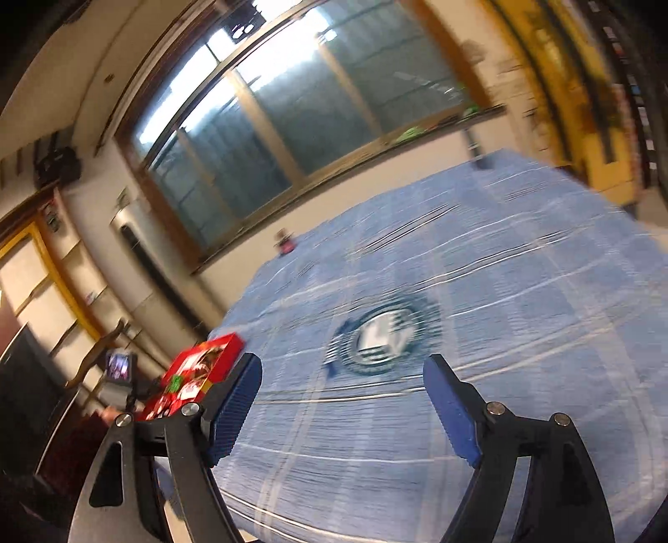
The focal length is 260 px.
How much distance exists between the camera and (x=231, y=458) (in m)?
0.25

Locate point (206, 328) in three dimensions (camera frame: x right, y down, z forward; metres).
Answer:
(-1.168, 0.362, 2.008)

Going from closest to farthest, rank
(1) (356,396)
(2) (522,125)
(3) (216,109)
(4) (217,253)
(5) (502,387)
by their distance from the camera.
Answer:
(5) (502,387) → (1) (356,396) → (2) (522,125) → (3) (216,109) → (4) (217,253)

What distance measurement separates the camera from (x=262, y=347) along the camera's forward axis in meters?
0.45

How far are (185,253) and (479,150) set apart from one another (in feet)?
7.87

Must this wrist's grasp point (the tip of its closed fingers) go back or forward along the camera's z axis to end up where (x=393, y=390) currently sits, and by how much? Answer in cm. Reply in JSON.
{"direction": "forward", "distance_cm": 10.6}

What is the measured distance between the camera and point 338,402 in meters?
0.26

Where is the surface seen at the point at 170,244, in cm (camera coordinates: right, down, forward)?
(-155.3, -38.6, 195.8)

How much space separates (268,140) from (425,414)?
1.83 meters

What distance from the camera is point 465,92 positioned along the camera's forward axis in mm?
1052

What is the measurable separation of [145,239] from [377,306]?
85.15 inches

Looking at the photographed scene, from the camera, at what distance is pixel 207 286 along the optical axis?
7.378 ft

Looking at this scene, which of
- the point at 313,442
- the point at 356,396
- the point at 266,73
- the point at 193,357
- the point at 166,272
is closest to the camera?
the point at 313,442

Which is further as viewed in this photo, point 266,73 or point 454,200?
point 266,73

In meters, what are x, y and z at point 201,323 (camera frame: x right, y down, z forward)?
(-1.205, 0.314, 1.970)

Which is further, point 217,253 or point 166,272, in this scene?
point 217,253

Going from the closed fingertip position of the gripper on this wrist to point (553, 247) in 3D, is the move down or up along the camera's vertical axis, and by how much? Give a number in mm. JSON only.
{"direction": "up", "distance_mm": 87}

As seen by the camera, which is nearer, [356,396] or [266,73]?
[356,396]

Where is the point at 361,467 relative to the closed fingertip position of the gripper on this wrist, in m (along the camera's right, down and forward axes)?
(0.017, 0.117, 0.050)

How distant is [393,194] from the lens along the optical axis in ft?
2.15

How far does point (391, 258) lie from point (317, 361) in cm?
22.4

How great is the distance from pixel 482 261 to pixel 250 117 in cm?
180.9

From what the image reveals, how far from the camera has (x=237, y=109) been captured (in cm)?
148.3

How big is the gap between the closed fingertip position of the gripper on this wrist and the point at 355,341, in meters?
0.20

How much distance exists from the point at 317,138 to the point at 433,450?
5.802 ft

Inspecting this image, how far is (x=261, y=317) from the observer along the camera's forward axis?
55.0 centimetres

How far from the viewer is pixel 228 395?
7.7 centimetres
